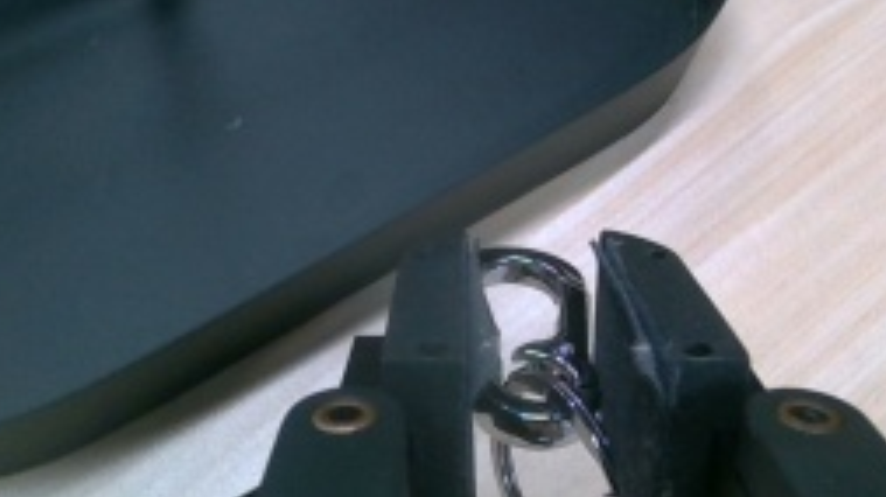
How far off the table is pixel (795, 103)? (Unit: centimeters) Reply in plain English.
It's 0.0 cm up.
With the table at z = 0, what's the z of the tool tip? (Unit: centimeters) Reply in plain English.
The tips are 7.0 cm up.
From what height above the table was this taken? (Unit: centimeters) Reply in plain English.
The camera is at 17.3 cm.
